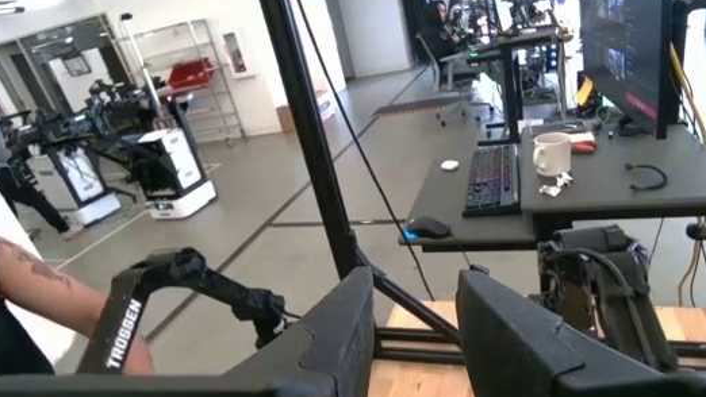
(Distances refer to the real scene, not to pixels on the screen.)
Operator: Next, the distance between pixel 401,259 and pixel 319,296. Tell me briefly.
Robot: Approximately 57 cm.
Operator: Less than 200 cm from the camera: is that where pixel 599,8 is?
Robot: yes
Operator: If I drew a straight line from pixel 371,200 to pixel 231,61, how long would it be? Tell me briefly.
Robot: Roughly 311 cm in a straight line.
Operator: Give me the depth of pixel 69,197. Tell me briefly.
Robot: About 482 cm from the camera.
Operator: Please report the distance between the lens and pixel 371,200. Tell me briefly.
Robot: It's roughly 378 cm from the lens.
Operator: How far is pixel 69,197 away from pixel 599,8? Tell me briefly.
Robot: Around 524 cm, point to point.
